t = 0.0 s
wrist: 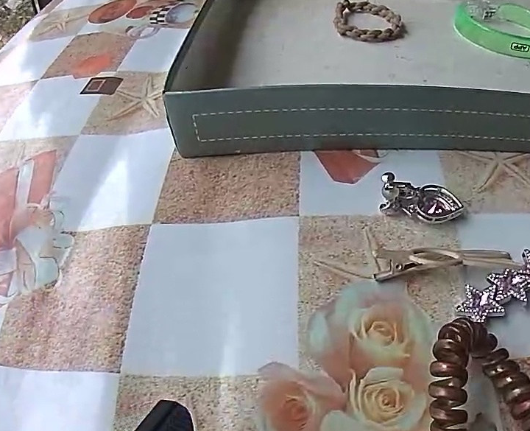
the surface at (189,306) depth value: 161 millimetres
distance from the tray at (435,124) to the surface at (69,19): 338 millimetres
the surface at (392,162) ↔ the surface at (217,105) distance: 82 millimetres
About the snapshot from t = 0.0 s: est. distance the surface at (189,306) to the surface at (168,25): 249 millimetres
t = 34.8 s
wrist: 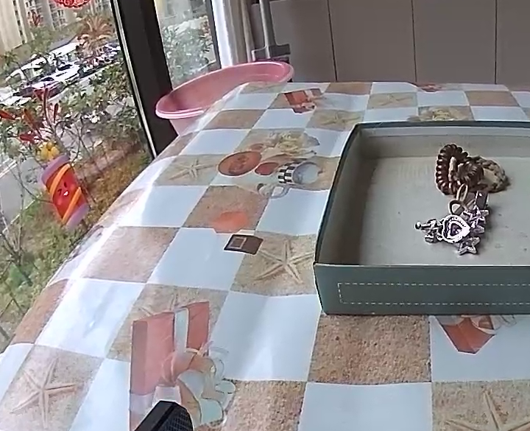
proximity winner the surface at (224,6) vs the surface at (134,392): the surface at (134,392)
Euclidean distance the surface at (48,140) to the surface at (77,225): 219 millimetres
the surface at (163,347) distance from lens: 256 millimetres
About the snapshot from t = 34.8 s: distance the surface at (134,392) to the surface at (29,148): 862 millimetres
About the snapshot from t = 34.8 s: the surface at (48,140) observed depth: 973 millimetres
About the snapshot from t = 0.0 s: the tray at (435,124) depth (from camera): 193 millimetres
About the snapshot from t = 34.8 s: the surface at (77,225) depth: 1059 millimetres
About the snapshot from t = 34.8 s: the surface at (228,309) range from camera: 274 millimetres
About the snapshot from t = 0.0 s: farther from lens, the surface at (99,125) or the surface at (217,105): the surface at (99,125)
